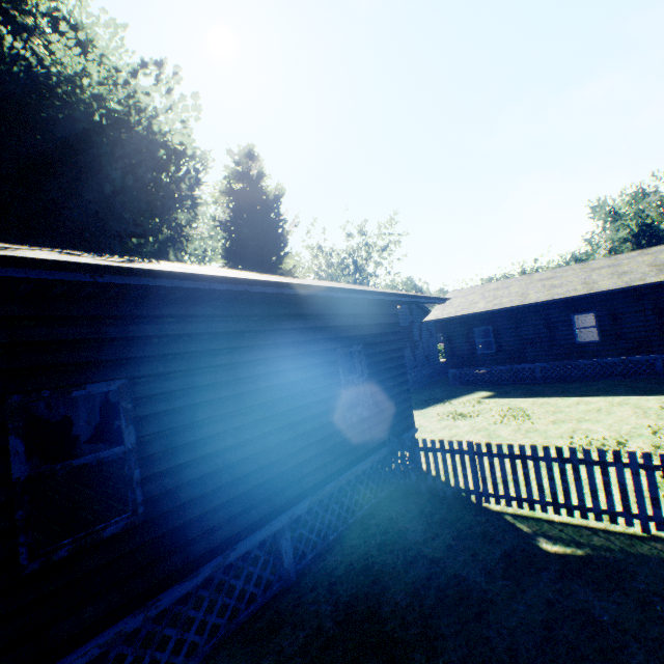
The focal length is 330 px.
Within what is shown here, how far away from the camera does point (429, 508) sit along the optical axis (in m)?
6.88

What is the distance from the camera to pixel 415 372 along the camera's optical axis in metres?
22.6

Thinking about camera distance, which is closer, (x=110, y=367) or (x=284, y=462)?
(x=110, y=367)

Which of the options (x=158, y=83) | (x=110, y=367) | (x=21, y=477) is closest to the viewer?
(x=21, y=477)

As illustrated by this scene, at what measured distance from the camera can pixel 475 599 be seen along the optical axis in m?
4.41

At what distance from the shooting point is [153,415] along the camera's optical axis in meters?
3.99

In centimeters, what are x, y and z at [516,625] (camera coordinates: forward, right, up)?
(395, 219, -349)

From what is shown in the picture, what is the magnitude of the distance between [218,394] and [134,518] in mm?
1662

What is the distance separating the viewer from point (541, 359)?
1872 centimetres

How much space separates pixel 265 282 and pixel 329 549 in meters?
4.99

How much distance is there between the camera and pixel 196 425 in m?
4.39

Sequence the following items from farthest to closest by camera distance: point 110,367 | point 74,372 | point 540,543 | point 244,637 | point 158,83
point 158,83
point 540,543
point 244,637
point 110,367
point 74,372

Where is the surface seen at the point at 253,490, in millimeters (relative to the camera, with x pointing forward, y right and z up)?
(4930, -1163, -2349)

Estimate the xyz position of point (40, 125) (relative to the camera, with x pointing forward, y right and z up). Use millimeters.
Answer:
(11898, -10430, 7418)

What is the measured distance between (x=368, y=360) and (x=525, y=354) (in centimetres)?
1527

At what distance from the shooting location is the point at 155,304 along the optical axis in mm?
4191

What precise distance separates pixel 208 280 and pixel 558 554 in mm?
6315

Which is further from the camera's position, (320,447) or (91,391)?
(320,447)

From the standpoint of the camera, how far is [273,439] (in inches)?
211

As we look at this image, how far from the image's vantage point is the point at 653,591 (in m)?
4.14

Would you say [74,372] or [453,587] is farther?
[453,587]

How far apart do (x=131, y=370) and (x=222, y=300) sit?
60.3 inches

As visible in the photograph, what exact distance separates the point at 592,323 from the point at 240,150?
2833 centimetres
